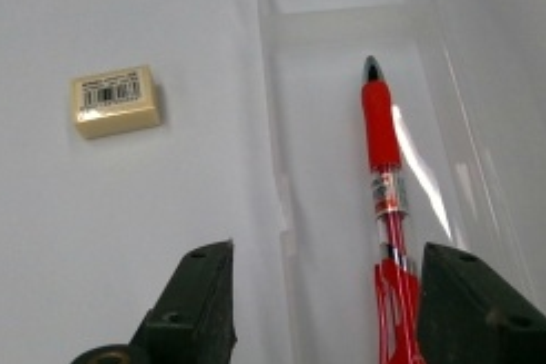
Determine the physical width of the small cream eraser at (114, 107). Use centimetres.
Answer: 2.3 cm
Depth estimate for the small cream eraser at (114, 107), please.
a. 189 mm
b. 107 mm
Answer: a.
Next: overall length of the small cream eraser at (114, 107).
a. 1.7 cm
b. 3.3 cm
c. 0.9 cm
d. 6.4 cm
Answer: b.
